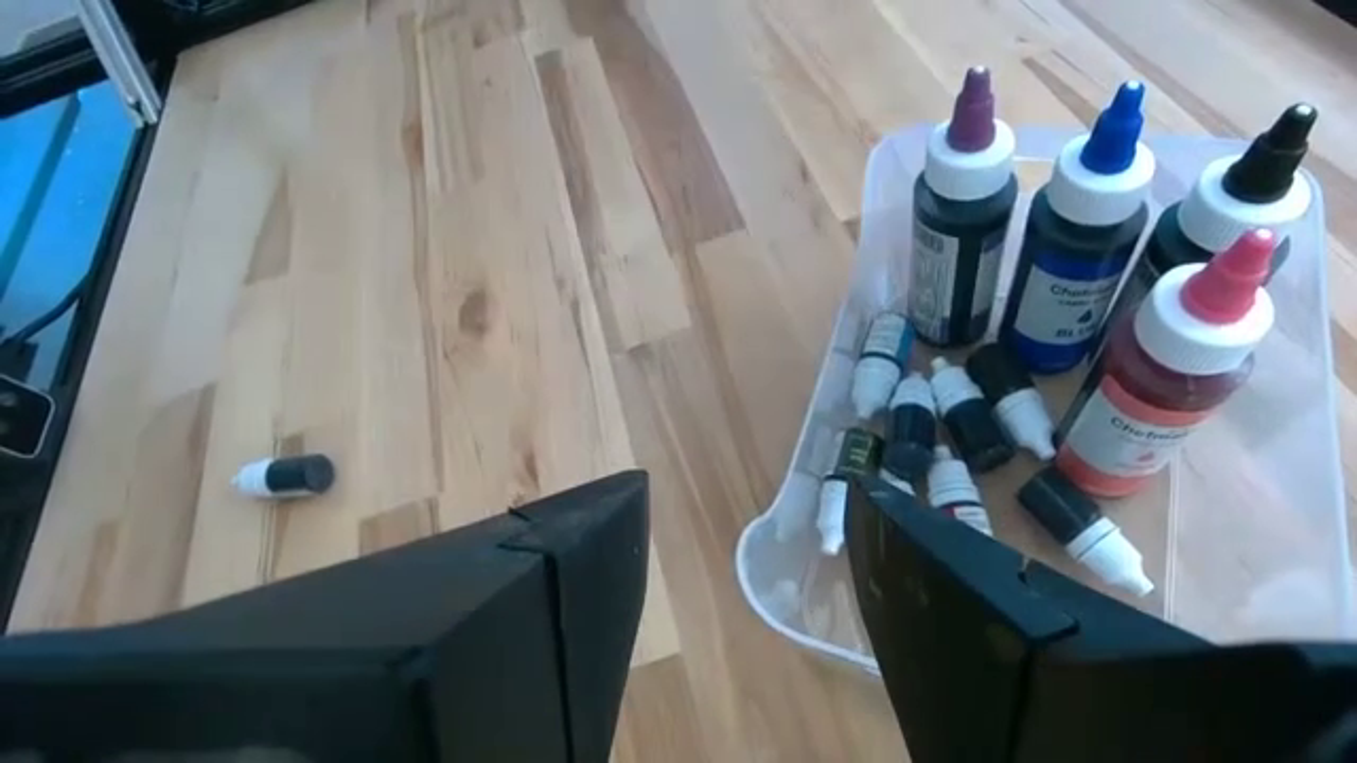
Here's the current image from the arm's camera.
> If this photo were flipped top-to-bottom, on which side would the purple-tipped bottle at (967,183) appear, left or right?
right
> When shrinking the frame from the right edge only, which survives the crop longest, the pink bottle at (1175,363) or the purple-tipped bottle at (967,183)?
the purple-tipped bottle
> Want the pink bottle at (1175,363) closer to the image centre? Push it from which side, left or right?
right
